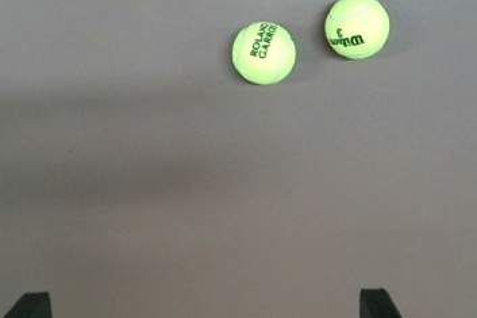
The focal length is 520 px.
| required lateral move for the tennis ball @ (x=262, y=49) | Right |
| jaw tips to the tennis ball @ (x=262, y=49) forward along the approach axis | 391 mm |
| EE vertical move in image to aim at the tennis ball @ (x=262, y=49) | Up |
